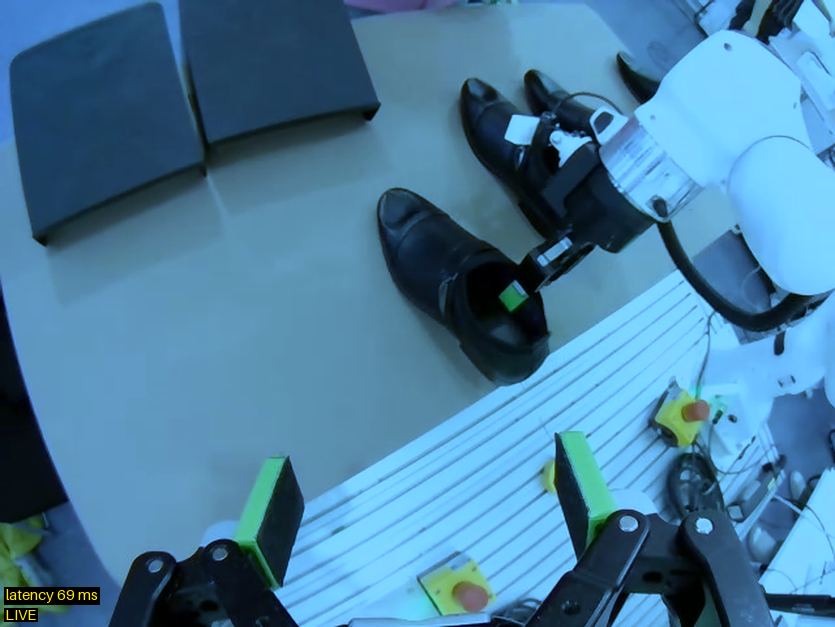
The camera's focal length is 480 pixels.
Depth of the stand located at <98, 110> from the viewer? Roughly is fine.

40 cm

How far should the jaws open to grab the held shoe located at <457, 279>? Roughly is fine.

10 cm

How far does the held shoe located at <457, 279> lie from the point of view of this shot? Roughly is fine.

46 cm

